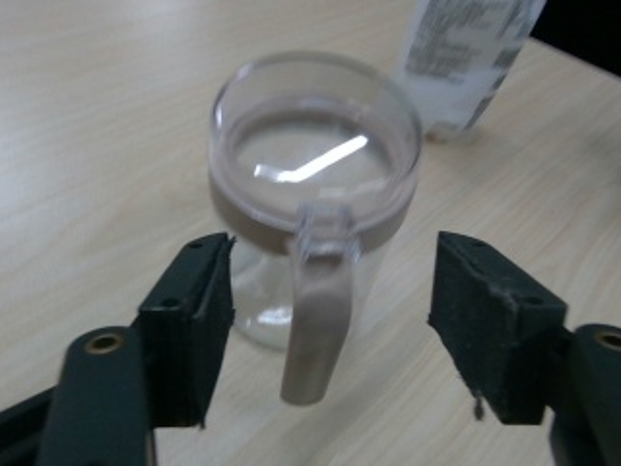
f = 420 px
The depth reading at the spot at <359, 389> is 197 mm.
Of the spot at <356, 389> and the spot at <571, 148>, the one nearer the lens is the spot at <356, 389>.
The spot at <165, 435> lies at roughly 173 mm from the camera.
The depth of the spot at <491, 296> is 78 mm.
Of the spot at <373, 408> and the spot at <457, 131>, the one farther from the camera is the spot at <457, 131>.
